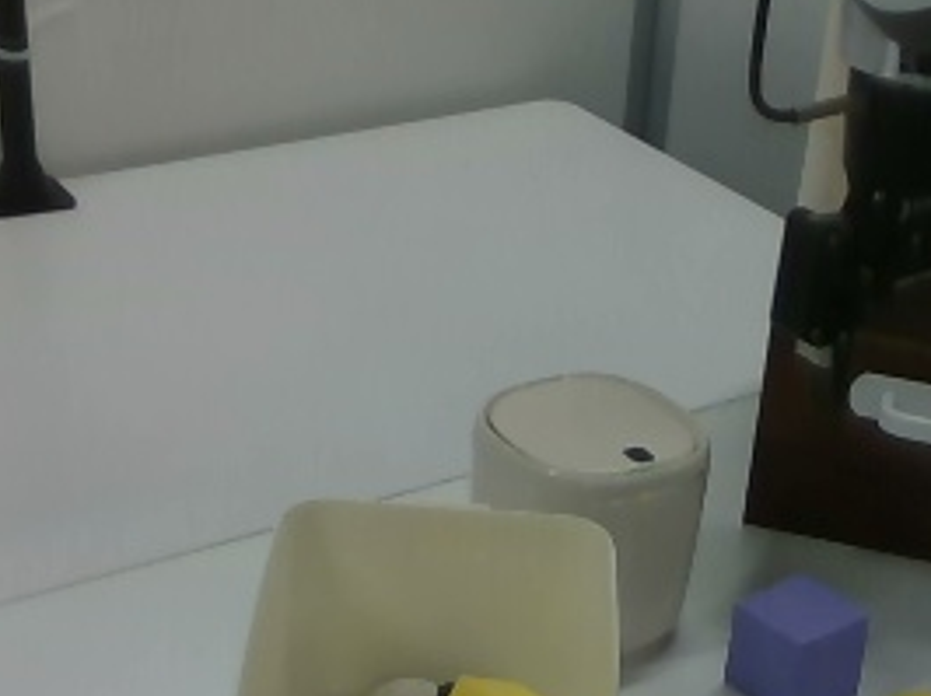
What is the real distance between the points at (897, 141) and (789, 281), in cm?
8.5
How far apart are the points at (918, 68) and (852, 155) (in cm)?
6.5
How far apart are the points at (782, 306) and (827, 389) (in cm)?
5.2
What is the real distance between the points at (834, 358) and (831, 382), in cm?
1.4
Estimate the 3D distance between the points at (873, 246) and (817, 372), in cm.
6.9
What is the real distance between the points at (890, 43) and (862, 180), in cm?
7.2
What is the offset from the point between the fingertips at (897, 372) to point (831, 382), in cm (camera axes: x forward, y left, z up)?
-3.4, 3.8, -0.9
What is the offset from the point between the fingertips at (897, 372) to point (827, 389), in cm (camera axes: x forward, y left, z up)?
-3.3, 3.9, -1.3
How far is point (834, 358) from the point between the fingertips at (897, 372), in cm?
5.6
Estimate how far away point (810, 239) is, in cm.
100.6
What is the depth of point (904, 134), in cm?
98.3
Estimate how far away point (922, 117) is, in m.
0.98
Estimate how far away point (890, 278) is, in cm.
103.0
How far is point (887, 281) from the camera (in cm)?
103.0
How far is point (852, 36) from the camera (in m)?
0.98
